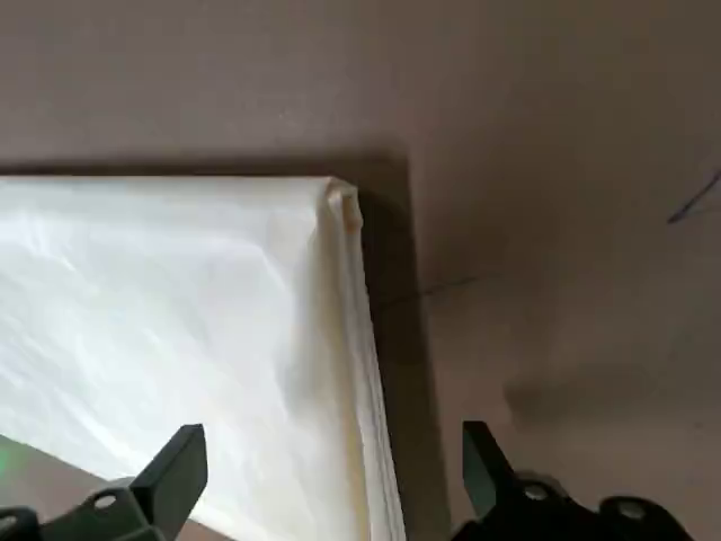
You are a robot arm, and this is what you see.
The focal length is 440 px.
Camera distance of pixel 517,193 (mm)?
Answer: Depth: 114 millimeters.
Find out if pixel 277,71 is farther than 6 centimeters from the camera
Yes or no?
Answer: yes
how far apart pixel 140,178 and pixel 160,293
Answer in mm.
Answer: Approximately 47 millimeters.
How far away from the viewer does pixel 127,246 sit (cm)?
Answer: 17.3 centimeters from the camera.
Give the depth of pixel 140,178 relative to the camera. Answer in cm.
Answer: Roughly 16.2 centimeters.
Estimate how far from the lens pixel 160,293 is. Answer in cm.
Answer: Around 18.0 centimeters.
